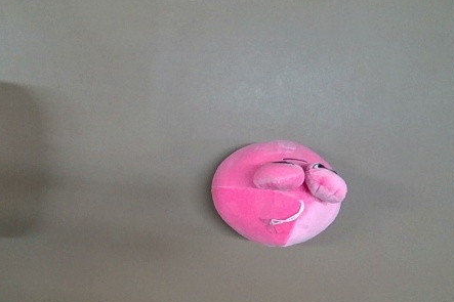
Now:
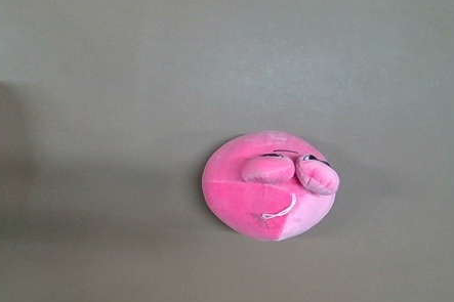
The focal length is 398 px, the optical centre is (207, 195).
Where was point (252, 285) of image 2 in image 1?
[256, 290]
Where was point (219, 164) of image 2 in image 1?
[230, 170]
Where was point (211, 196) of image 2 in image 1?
[221, 201]
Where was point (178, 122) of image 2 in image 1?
[190, 129]
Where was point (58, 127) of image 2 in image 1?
[73, 130]
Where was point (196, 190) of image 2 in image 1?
[204, 196]
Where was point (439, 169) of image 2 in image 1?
[440, 182]
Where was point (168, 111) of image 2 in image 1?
[180, 118]
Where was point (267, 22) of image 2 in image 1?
[279, 36]
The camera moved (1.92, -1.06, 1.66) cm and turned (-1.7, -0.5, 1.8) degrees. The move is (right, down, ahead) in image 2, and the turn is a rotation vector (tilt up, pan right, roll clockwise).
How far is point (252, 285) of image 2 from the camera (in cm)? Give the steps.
Same point in image 1: (256, 290)
Lens distortion: small
With the camera's turn undone = (256, 290) rotated by (1.7, 0.5, -1.8) degrees = (262, 276)
Disparity in x = 262 − 252 = 10 px
Pixels from centre = 262 − 207 = 55 px
Depth = (focal length × move right − pixels from centre × move ahead) / disparity = (398 × 1.92 − 55 × 1.66) / 10 = (764.16 − 91.3) / 10 = 672.86 / 10 = 67.3 cm
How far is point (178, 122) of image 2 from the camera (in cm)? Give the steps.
Same point in image 1: (190, 129)
Lens distortion: small
With the camera's turn undone = (190, 129) rotated by (1.7, 0.5, -1.8) degrees = (191, 117)
Disparity in x = 191 − 178 = 13 px
Pixels from centre = 191 − 207 = -16 px
Depth = (focal length × move right − pixels from centre × move ahead) / disparity = (398 × 1.92 − (-16) × 1.66) / 13 = (764.16 − (-26.56)) / 13 = 790.72 / 13 = 60.8 cm
